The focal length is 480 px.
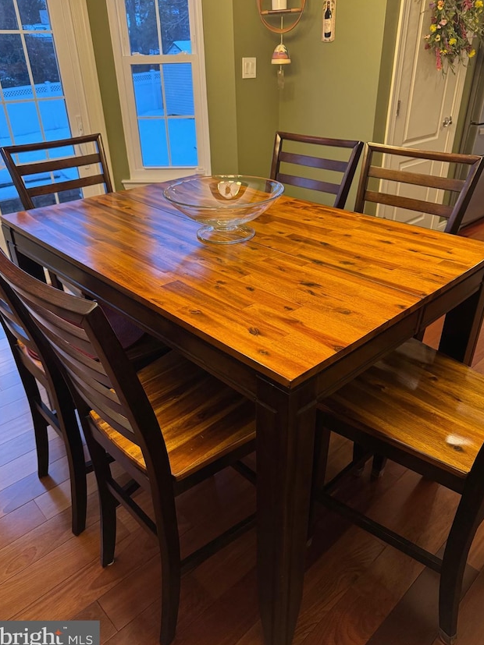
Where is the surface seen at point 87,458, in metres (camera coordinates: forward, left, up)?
(1.85, 0.60, -0.53)

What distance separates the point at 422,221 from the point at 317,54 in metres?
1.51

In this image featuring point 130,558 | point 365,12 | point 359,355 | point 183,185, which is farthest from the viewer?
point 365,12

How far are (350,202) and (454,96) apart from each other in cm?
122

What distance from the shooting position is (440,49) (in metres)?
3.13

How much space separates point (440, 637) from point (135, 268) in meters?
1.29

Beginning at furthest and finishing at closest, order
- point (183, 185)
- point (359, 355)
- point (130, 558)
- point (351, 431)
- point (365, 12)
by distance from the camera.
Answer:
point (365, 12) → point (183, 185) → point (130, 558) → point (351, 431) → point (359, 355)

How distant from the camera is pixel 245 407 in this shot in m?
1.28

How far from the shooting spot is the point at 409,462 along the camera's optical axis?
115 centimetres

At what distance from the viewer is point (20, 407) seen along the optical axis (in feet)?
6.98

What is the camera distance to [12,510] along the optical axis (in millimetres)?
1652

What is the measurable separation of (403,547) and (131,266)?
1.06 m

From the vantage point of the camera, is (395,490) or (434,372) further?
(395,490)

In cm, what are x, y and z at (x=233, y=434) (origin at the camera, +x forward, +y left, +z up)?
(119, 2, -28)

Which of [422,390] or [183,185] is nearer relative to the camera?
[422,390]

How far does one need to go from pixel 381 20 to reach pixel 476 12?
85cm

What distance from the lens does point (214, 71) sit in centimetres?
306

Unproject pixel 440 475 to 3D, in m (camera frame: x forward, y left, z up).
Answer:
(1.11, -0.46, -0.36)

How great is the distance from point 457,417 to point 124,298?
925mm

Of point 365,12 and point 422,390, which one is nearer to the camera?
point 422,390

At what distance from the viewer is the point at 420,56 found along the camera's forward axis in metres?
3.07

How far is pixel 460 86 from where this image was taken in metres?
3.60

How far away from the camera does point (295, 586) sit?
115 cm
